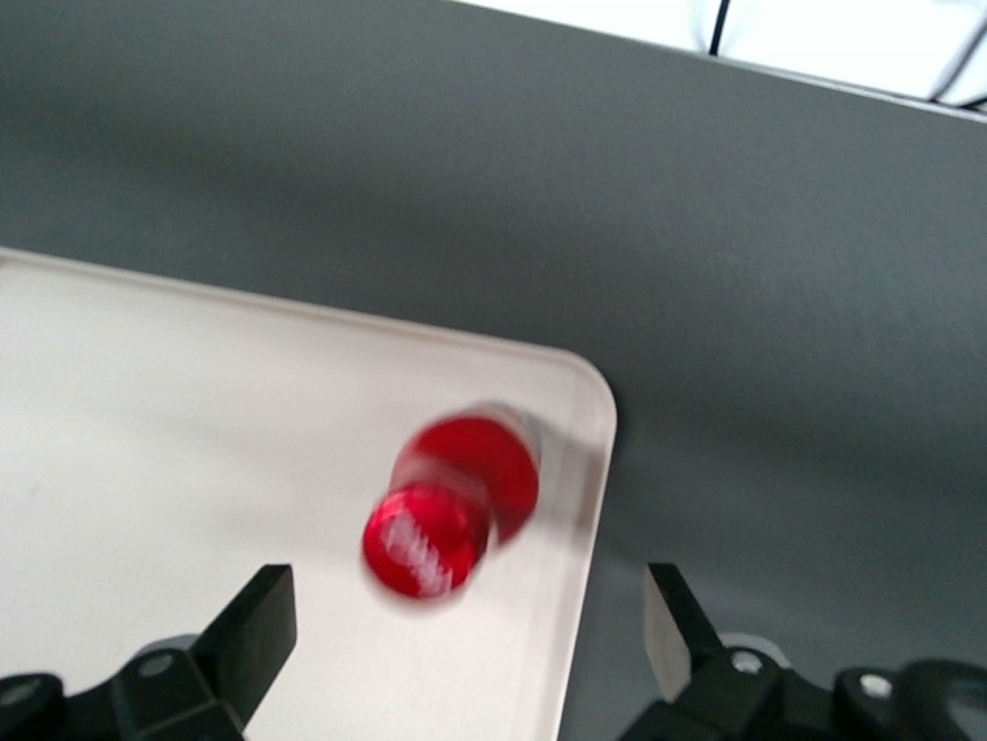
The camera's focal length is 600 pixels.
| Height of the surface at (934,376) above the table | 0.0 centimeters |
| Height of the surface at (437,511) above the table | 13.4 centimeters |
